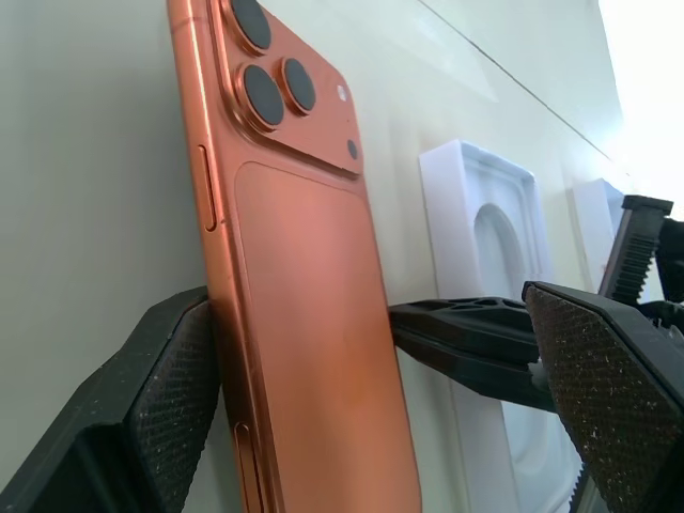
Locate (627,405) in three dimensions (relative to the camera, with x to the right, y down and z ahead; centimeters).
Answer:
(4.3, 2.2, 6.2)

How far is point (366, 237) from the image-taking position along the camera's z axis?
0.465ft

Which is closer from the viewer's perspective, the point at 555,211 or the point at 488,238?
the point at 488,238

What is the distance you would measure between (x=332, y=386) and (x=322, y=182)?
5.8cm

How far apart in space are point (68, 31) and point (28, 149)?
0.106 feet

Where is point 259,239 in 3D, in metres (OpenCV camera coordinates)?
(-0.018, -0.004, 0.092)

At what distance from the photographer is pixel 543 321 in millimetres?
92

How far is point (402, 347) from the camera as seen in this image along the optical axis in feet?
0.49

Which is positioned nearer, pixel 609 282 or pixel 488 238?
pixel 609 282

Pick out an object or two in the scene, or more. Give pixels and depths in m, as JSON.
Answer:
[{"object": "moulded insert", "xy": [486, 241], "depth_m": 0.231}]

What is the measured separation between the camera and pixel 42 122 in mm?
90

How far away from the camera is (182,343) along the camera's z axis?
7.0cm

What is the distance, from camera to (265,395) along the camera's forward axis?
8.3 centimetres

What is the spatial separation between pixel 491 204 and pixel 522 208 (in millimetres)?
40

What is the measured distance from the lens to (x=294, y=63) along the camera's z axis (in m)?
0.12

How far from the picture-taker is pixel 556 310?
8.6cm

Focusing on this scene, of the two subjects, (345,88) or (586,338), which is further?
(345,88)

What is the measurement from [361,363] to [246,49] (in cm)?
8.8
